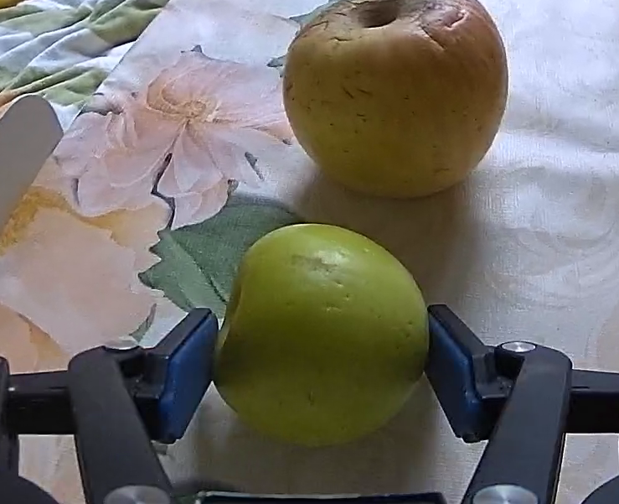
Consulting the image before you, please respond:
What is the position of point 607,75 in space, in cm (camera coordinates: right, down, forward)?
(12.3, -7.1, 23.0)

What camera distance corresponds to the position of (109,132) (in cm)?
22.9

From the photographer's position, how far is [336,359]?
0.12 m

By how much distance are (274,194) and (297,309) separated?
0.297ft

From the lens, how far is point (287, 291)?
124 mm

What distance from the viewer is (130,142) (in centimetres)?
22.7

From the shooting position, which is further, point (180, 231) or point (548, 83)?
point (548, 83)

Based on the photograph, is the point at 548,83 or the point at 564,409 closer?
the point at 564,409

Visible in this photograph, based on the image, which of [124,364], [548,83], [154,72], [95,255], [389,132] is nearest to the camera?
[124,364]

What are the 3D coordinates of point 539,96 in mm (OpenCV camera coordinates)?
(89, -58, 225)

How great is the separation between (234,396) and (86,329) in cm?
7.1

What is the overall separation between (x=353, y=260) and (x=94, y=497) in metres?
0.08

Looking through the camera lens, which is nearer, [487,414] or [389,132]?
[487,414]

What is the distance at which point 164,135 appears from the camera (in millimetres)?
229

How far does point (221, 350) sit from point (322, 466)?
0.143ft

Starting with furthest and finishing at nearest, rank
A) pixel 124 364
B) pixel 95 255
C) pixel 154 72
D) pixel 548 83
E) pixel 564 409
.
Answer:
pixel 154 72 → pixel 548 83 → pixel 95 255 → pixel 124 364 → pixel 564 409

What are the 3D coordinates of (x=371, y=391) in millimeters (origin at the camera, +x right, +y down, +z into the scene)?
(12, 28, 125)

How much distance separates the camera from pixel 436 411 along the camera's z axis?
0.16 metres

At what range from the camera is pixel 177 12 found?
27.9cm

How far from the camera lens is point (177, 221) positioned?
0.668ft

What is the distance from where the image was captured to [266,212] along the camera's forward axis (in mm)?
203

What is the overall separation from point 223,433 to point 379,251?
64 mm

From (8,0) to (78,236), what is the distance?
2.182 ft
